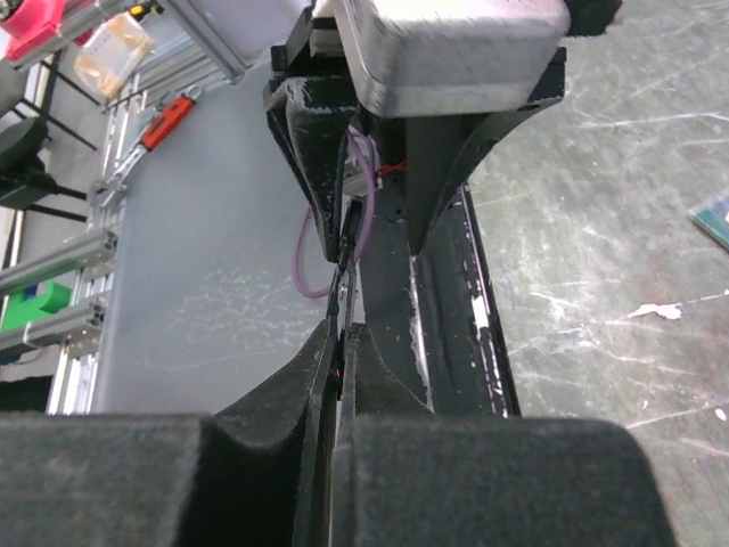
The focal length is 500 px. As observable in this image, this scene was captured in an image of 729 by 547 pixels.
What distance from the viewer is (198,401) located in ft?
1.78

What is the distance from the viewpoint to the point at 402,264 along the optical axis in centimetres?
49.8

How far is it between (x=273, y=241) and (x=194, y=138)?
0.911 ft

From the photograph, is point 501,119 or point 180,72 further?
point 180,72

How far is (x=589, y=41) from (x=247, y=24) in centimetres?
47.4

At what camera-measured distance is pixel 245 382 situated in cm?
52.4

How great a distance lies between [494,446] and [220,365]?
55.0 cm

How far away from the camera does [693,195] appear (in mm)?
411

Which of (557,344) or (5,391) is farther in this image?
(5,391)

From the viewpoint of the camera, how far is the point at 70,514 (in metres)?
0.03

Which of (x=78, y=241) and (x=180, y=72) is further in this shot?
(x=180, y=72)

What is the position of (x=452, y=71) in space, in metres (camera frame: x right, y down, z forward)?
(0.019, -0.044, 0.106)

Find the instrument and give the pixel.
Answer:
[344,268]

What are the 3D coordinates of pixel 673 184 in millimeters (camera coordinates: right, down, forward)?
(265, -77, 421)

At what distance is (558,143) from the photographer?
1.590 feet

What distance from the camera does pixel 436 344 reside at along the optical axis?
1.485 ft

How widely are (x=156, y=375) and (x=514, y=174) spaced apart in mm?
463

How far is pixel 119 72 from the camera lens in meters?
0.95
